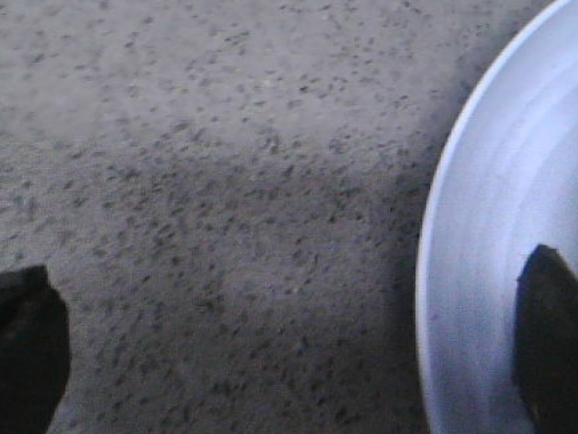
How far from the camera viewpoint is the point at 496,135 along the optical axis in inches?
7.09

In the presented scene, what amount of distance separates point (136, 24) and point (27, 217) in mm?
69

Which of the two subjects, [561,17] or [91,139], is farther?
[91,139]

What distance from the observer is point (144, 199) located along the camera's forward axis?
7.72 inches

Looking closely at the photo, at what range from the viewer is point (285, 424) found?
182mm

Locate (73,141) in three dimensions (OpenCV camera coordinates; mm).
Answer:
(-65, -23, 200)

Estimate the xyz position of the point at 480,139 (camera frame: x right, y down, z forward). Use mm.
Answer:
(52, -21, 175)

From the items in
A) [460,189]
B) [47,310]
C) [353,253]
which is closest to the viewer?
[47,310]

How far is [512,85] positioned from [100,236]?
12.5 cm

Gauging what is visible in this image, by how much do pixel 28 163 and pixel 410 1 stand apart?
0.13 m

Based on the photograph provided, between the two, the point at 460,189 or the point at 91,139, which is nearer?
the point at 460,189

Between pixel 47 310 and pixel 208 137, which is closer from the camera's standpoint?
pixel 47 310

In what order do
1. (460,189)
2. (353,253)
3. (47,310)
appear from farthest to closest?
(353,253) → (460,189) → (47,310)

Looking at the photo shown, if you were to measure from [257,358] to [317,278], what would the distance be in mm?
28

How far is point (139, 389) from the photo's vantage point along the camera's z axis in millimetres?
184

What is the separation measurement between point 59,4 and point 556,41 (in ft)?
0.50

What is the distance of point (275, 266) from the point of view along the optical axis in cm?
19.2

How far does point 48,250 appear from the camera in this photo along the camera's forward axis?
192 millimetres

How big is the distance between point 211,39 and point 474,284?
4.37 inches

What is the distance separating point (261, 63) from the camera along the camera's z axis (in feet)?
0.68

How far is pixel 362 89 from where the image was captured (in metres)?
0.20

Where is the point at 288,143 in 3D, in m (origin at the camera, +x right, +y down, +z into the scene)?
(0.000, -0.023, 0.201)

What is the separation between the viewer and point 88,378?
0.605 feet
